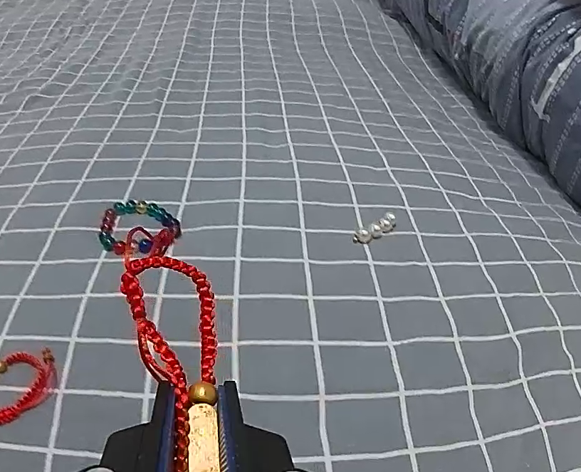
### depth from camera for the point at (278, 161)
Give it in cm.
Approximately 43.6 centimeters.

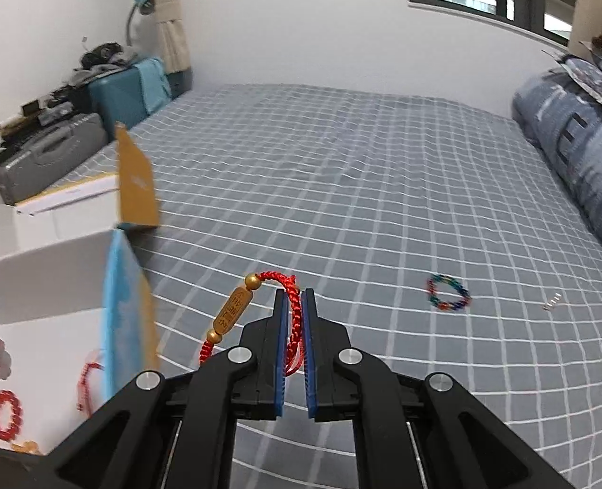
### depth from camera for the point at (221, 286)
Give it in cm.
Approximately 37.5 centimeters.

